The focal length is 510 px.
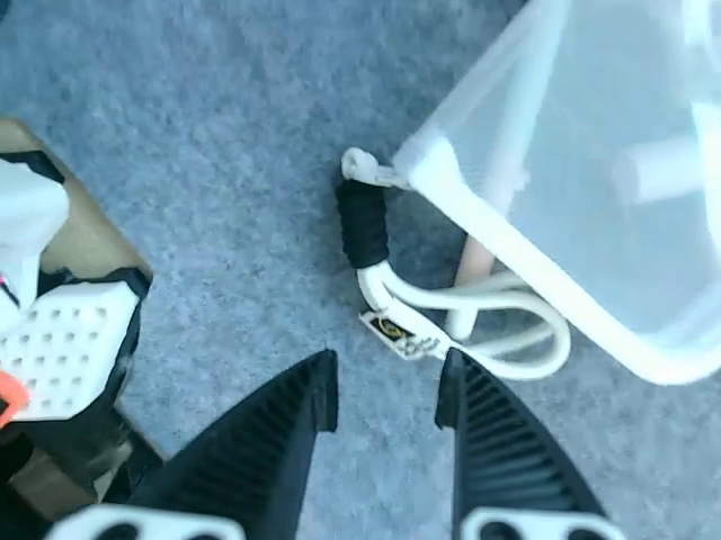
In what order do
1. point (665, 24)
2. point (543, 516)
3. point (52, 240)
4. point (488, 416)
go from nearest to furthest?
point (543, 516), point (488, 416), point (665, 24), point (52, 240)

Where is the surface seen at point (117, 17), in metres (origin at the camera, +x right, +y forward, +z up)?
(-0.091, 0.179, 0.089)

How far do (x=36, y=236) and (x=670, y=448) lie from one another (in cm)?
27.1

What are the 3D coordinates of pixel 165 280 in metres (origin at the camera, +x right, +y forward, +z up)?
(-0.085, 0.207, -0.004)

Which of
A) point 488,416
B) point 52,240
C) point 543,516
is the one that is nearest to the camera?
point 543,516

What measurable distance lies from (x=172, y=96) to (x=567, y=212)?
15.3 cm

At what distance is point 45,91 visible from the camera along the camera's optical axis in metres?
0.187

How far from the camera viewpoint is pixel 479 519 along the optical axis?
7.7cm

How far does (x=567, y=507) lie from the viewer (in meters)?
0.080

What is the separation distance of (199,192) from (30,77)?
72 millimetres

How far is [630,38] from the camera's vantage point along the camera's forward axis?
0.576ft

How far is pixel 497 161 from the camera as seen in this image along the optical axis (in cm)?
18.9

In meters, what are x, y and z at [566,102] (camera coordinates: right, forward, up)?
(0.068, 0.183, 0.060)

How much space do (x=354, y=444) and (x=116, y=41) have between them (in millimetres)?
186

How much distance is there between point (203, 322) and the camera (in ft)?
0.698

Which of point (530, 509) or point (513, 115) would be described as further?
point (513, 115)

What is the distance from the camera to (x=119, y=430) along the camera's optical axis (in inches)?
8.92

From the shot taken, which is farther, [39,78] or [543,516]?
[39,78]

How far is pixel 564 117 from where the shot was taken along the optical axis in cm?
18.4

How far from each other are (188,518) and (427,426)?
161 millimetres

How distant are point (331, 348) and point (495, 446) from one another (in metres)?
0.127

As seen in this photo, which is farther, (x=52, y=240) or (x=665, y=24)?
(x=52, y=240)

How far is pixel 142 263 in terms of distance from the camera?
0.206 meters
